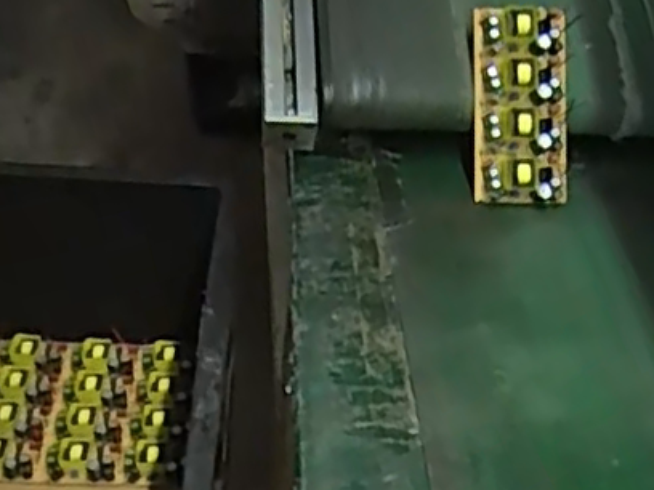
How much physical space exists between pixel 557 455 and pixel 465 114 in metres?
0.329

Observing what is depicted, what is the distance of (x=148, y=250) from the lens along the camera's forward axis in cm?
86.1

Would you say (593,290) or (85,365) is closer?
(593,290)

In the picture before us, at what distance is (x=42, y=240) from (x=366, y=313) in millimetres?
346

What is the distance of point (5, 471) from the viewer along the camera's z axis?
81.5 cm

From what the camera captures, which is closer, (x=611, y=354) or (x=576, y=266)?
(x=611, y=354)

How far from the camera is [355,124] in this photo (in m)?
0.779

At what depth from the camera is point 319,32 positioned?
0.833m

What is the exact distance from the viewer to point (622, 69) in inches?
33.12

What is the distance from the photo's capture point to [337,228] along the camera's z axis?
28.54 inches

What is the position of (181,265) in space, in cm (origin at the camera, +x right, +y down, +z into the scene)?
(-13.8, 1.9, 87.8)

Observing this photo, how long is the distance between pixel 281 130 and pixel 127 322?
28.3 centimetres

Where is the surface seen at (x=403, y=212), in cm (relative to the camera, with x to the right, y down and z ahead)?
(6.2, -2.7, 75.7)

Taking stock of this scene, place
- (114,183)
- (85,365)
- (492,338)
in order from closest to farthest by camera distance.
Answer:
(492,338) → (114,183) → (85,365)

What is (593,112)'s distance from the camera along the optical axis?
2.650ft

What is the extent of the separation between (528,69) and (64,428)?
1.713ft

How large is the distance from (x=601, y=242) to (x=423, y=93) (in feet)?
0.623

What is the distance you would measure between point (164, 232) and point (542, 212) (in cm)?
33.5

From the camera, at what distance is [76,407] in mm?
861

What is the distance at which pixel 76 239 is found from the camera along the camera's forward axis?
0.840 meters

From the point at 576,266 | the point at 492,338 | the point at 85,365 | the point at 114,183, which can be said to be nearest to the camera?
the point at 492,338

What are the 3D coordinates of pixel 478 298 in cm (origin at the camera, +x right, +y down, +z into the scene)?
(11.0, 3.9, 68.0)

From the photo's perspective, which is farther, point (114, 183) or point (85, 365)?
point (85, 365)
